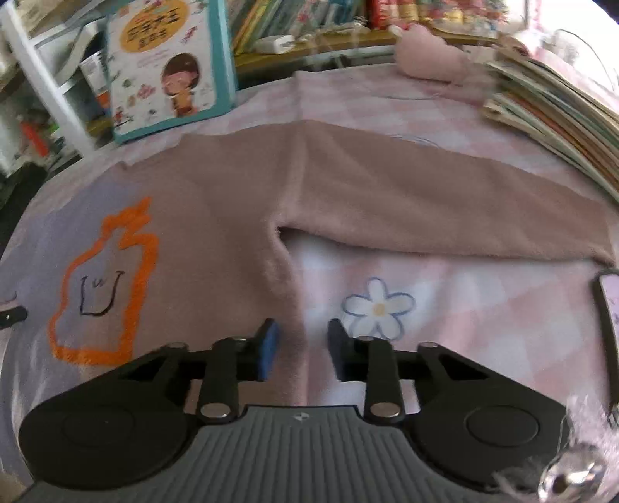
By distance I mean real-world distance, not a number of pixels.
Kindly provide the distance between the spot at pixel (212, 255) and the spot at pixel (470, 55). Reply in plain English. -> Measured point to point, the spot at pixel (212, 255) and the spot at pixel (470, 55) are 46 centimeters apart.
Kindly provide the distance between the spot at pixel (411, 98) and the spot at pixel (356, 319). Reply in plain English. -> Measured point to point, the spot at pixel (411, 98) and the spot at pixel (356, 319) are 29 centimeters apart.
Kindly provide the distance between the spot at pixel (397, 306) and the spot at pixel (279, 287). Reply in plain English. -> Measured point to point, the spot at pixel (397, 306) and the spot at pixel (279, 287) are 8 centimeters apart.
Along the optical axis, what's the offset from the spot at pixel (212, 255) to the spot at pixel (470, 55)? Reply in plain English. -> Compared with the spot at pixel (212, 255), the spot at pixel (470, 55) is farther from the lens by 9 centimeters.
Which is further into the scene, the spot at pixel (356, 319) or the spot at pixel (401, 190)? Reply in plain English. -> Of the spot at pixel (356, 319) and the spot at pixel (401, 190), the camera is farther from the spot at pixel (401, 190).
